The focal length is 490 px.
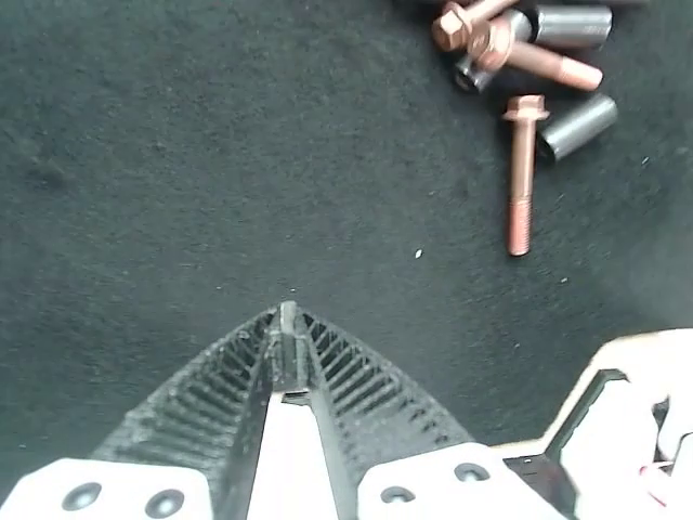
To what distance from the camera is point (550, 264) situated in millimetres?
233

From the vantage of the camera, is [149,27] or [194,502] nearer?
[194,502]

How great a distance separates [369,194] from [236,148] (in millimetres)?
60

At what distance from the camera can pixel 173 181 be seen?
0.207 m

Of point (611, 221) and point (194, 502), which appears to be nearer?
point (194, 502)

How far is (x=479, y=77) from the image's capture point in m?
0.208

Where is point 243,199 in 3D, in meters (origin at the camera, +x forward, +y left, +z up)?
(0.211, 0.040, 0.022)

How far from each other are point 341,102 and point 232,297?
0.317ft

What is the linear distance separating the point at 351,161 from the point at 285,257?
51 mm

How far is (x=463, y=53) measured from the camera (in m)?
0.211

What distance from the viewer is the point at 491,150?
21.9cm

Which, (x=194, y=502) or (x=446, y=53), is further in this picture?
(x=446, y=53)

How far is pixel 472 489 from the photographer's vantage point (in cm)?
7.5

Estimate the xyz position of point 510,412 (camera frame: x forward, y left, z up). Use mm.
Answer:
(249, -88, -80)

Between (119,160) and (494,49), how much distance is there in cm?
16.0

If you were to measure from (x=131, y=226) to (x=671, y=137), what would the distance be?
0.247m

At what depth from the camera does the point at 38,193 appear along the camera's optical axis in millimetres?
202

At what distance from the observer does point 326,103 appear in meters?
0.208

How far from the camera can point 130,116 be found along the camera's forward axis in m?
0.201

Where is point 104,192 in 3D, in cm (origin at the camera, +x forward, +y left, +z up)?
(20.4, 9.6, 2.5)

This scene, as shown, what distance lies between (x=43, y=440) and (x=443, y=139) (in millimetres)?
223
